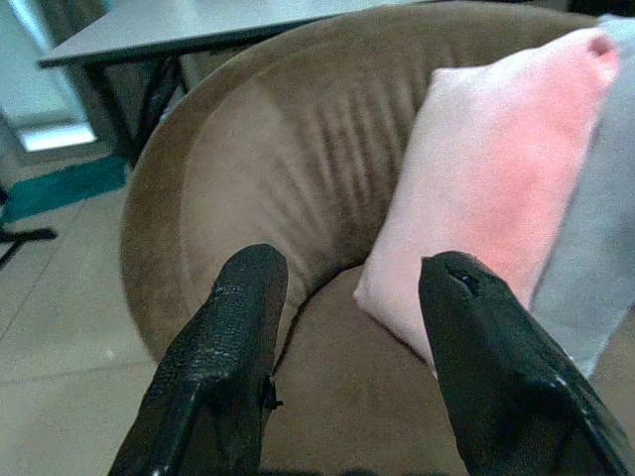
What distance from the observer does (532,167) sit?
39.5cm

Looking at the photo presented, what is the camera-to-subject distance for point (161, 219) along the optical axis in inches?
18.00

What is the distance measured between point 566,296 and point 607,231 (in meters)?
0.08

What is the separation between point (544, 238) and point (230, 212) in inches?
13.68

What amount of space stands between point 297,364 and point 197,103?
0.38 meters

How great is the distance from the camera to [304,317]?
2.010 feet

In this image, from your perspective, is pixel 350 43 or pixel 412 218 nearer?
pixel 412 218

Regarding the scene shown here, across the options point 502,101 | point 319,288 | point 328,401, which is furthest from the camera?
point 319,288

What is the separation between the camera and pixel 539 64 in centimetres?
41.1

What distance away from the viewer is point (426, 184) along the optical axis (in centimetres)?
47.2

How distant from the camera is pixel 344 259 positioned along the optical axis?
0.66m

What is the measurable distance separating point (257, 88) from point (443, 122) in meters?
0.25

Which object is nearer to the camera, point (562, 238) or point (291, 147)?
point (562, 238)

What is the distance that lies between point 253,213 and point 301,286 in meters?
0.14

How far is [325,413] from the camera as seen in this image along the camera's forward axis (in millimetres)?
509

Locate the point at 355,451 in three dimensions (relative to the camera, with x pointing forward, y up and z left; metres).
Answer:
(0.473, -0.252, -0.037)

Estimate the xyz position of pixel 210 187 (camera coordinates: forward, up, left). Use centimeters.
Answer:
(49.0, 5.9, 13.6)

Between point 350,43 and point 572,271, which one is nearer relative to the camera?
point 572,271

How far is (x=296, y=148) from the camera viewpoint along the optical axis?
0.56 metres

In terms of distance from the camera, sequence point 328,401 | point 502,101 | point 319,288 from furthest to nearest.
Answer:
point 319,288
point 328,401
point 502,101

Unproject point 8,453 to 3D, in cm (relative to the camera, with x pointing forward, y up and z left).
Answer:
(92.1, -49.3, 71.7)

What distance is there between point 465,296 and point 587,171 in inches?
17.40

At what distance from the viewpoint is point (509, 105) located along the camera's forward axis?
0.41m
